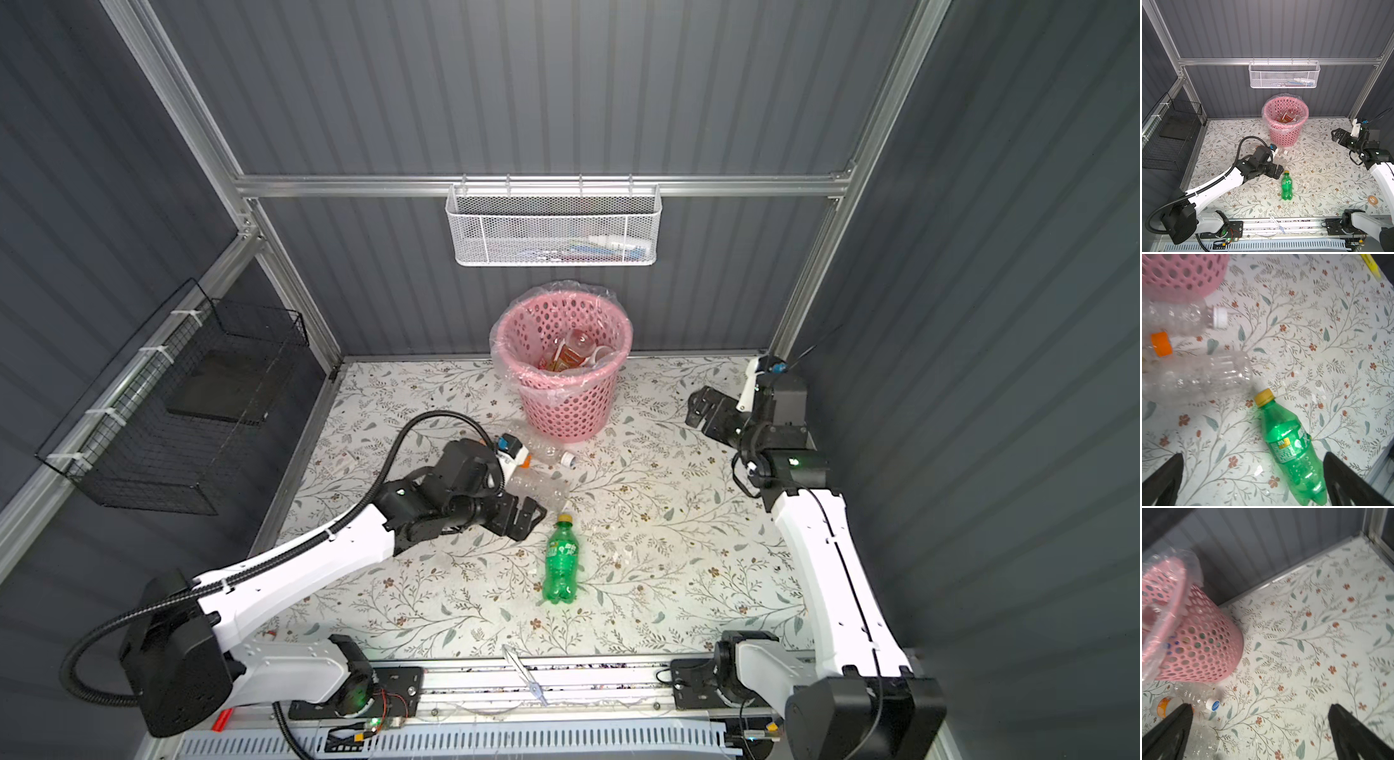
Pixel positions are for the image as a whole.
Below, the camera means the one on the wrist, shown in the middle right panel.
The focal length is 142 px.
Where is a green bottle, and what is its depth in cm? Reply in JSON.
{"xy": [1291, 445], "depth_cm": 18.6}
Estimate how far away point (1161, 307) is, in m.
0.183
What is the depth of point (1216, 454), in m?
0.216
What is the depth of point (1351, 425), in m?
0.286
